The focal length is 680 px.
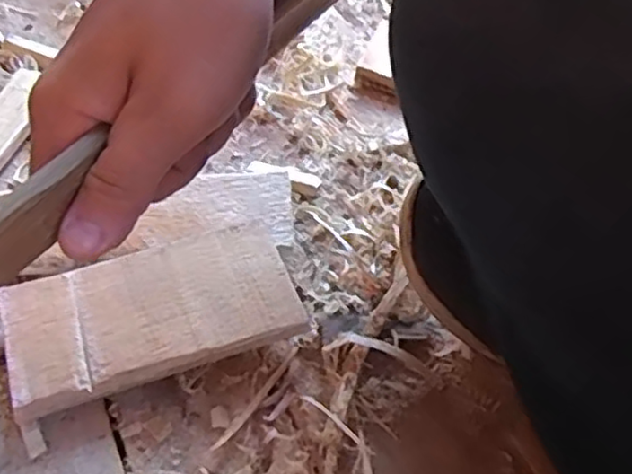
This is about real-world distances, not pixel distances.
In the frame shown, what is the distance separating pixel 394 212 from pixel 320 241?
4.4cm

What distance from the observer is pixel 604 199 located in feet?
0.774

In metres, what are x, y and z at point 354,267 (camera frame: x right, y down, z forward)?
(0.019, 0.015, 0.354)

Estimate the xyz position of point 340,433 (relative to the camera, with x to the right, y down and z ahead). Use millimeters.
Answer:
(9, 76, 272)

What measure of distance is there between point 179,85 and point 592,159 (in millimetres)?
141

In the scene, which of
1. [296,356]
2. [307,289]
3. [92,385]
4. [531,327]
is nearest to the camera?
[531,327]

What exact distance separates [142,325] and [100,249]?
101mm

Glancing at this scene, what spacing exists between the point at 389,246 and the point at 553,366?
139 millimetres

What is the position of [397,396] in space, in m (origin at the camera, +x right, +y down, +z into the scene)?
(0.035, 0.071, 0.315)

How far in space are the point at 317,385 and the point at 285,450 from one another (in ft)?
0.109

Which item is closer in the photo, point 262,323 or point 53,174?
point 53,174

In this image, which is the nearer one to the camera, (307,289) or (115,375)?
(115,375)

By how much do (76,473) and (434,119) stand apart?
0.656 ft

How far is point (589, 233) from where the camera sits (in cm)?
23.6

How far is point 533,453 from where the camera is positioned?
11.84 inches

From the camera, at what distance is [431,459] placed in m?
0.299

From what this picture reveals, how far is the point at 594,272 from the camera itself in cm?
23.1

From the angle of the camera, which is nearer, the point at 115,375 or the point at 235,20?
the point at 235,20

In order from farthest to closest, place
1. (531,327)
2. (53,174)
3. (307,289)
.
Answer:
(307,289)
(531,327)
(53,174)

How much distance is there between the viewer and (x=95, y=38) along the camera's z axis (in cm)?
19.5

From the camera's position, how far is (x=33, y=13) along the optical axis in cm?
48.1

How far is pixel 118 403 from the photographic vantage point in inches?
11.52

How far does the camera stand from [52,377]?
0.275 meters
